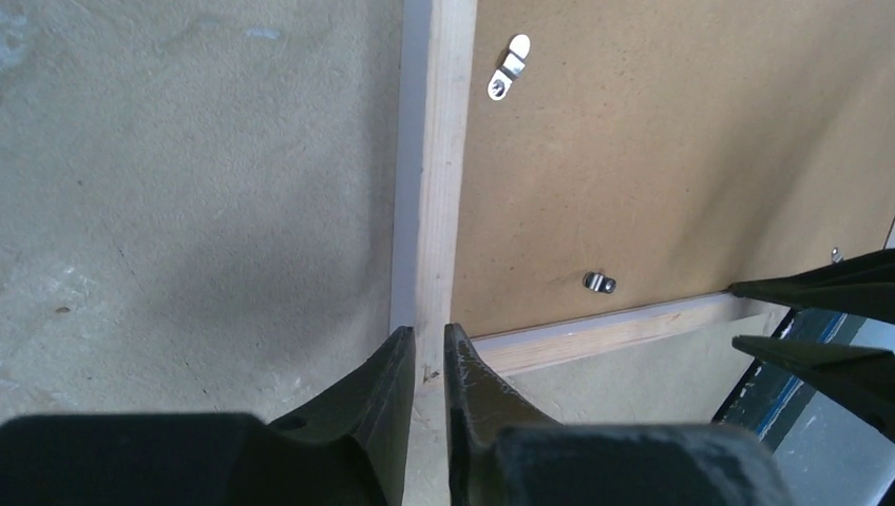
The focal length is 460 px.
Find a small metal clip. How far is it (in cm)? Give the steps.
Location: (508, 73)
Edges: (493, 99), (527, 36)
Apparent span = sqrt((527 - 493)^2 + (99 - 36)^2) = 72 px
True span ≈ 2.5 cm
Distance from the camera = focal length * true span / apparent span = 460 * 2.5 / 72 = 16.0 cm
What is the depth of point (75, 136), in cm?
11.3
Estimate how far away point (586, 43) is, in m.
0.170
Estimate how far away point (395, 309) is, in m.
0.169
